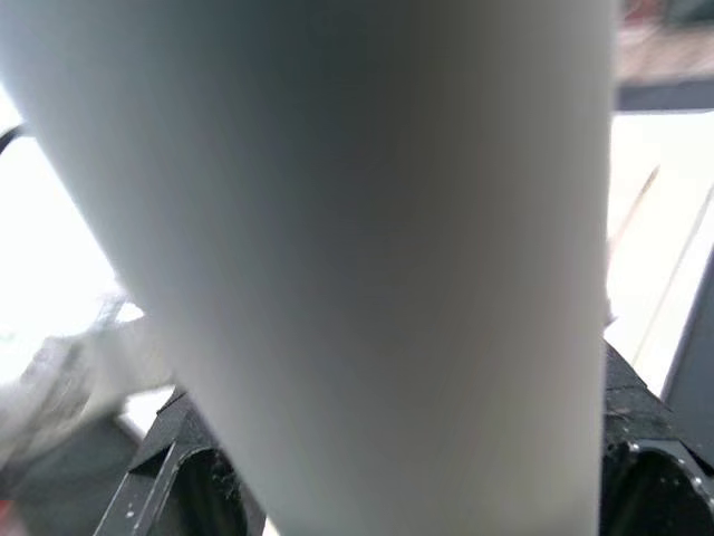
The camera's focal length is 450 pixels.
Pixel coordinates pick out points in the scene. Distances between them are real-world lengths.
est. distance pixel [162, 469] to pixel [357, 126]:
53 millimetres
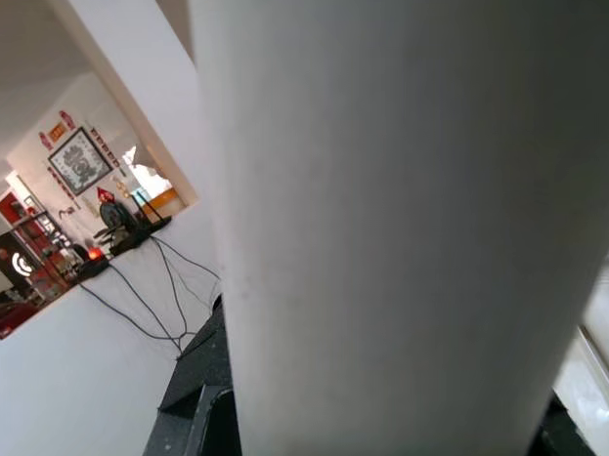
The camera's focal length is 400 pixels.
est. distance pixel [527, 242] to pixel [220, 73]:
41 millimetres
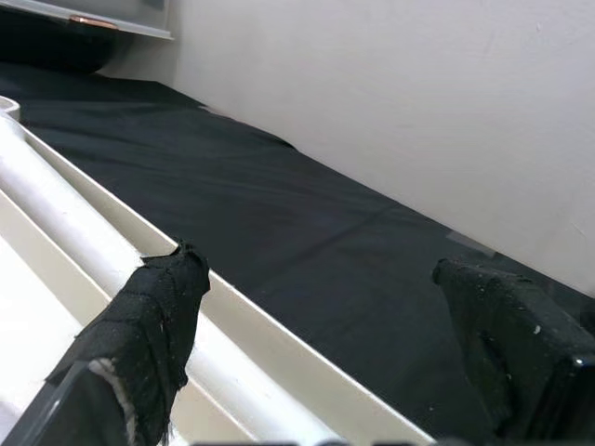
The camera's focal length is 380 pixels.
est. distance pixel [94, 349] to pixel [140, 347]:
8 millimetres
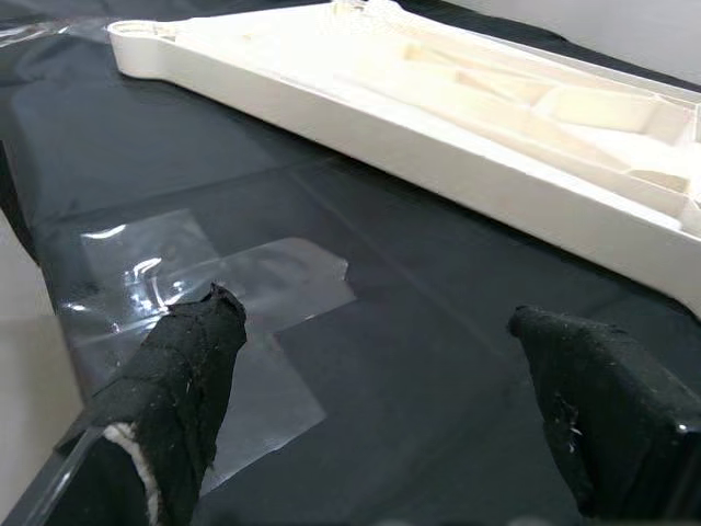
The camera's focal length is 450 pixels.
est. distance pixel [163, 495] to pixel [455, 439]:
106 millimetres
